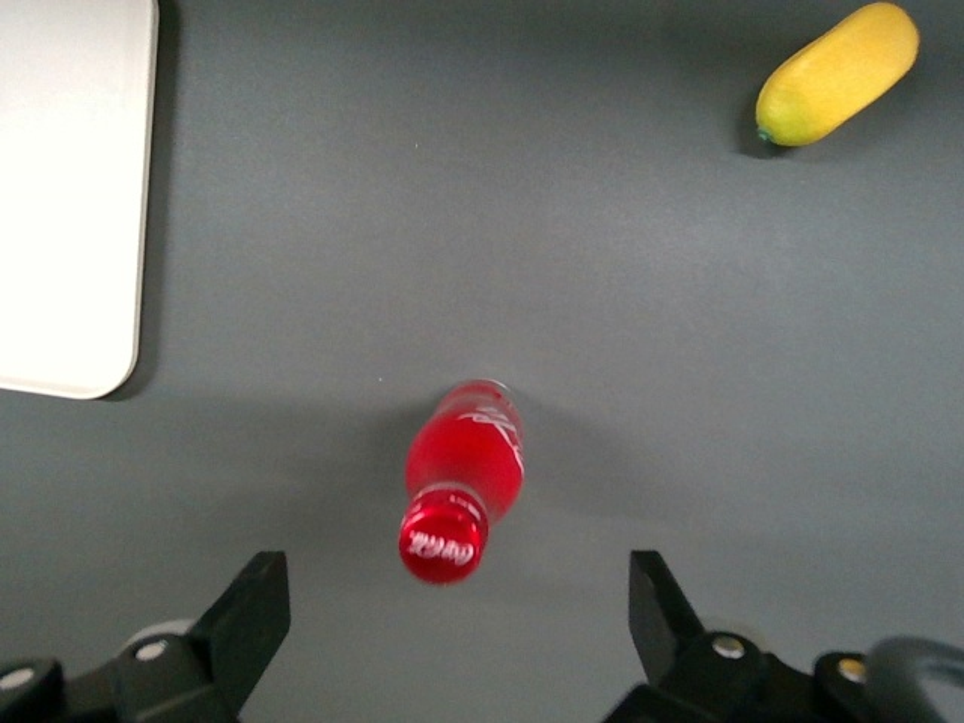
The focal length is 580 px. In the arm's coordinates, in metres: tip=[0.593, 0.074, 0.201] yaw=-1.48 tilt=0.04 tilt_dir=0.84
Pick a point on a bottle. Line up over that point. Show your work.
Bottle: pixel (463, 466)
Spot straight below the gripper: (458, 532)
Offset right in the picture ≈ -0.002 m
Offset up in the picture ≈ 0.009 m
Picture right, in the arm's axes = (cos(yaw), sin(yaw)) = (cos(-1.48), sin(-1.48)) = (0.091, -0.996)
Picture up, in the arm's axes = (-sin(yaw), cos(yaw)) = (0.996, 0.091)
Move = offset right × picture right + offset up × picture up = -0.002 × (0.091, -0.996) + 0.009 × (0.996, 0.091) = (0.009, 0.003) m
Goal = tip + move = (0.593, 0.074) + (0.009, 0.003) = (0.602, 0.077) m
Length of the move = √(0.009² + 0.003²) = 0.009 m
Lined up before the move (within 0.02 m)? 0.009 < 0.02, so yes
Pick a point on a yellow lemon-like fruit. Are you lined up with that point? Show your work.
Yellow lemon-like fruit: pixel (865, 53)
Spot straight below the gripper: (458, 532)
Offset right in the picture ≈ 0.195 m
Offset up in the picture ≈ 0.190 m
Picture right, in the arm's axes = (cos(yaw), sin(yaw)) = (cos(-1.48), sin(-1.48)) = (0.091, -0.996)
Picture up, in the arm's axes = (-sin(yaw), cos(yaw)) = (0.996, 0.091)
Move = offset right × picture right + offset up × picture up = 0.195 × (0.091, -0.996) + 0.190 × (0.996, 0.091) = (0.207, -0.177) m
Goal = tip + move = (0.593, 0.074) + (0.207, -0.177) = (0.800, -0.103) m
Length of the move = √(0.207² + (-0.177)²) = 0.272 m
Lined up (within 0.02 m)? 0.272 ≥ 0.02, so no
